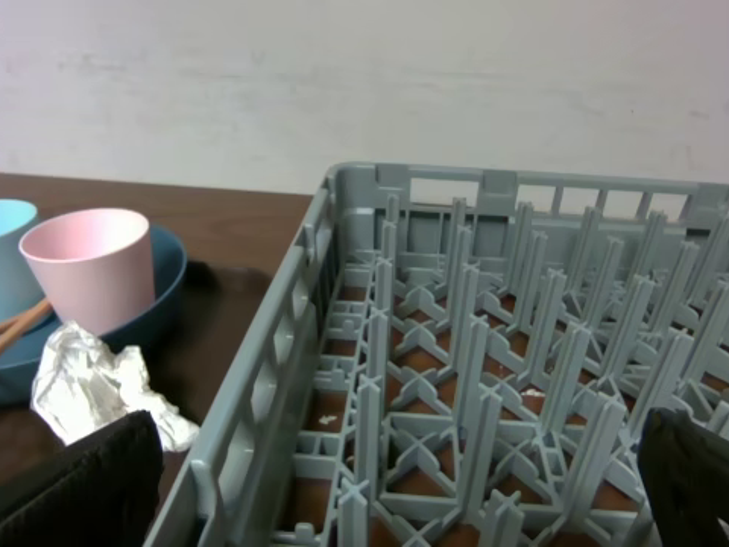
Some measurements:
### Relative to the crinkled foil wrapper at (91, 388), is a leftward gripper move in the camera view a move away from or toward it?
toward

### Should a person facing the camera turn right to look at the crinkled foil wrapper at (91, 388)?
yes

